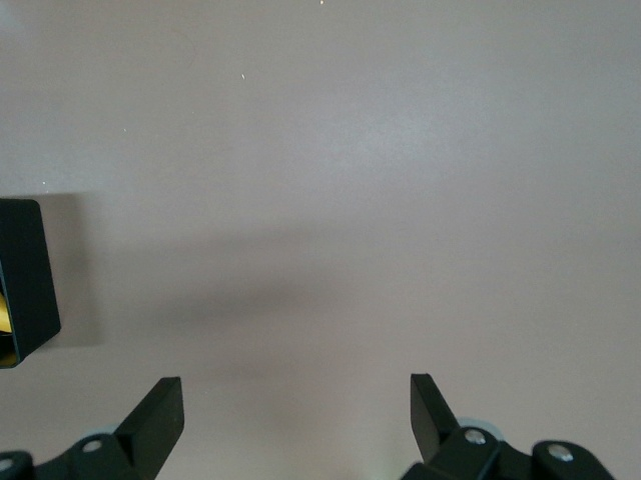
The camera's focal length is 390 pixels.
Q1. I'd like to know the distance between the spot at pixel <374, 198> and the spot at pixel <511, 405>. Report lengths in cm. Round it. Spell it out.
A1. Forty-two centimetres

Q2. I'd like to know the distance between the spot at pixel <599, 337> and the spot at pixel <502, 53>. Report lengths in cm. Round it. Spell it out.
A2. Forty-seven centimetres

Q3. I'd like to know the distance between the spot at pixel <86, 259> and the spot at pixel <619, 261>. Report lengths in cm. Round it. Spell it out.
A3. Eighty-four centimetres

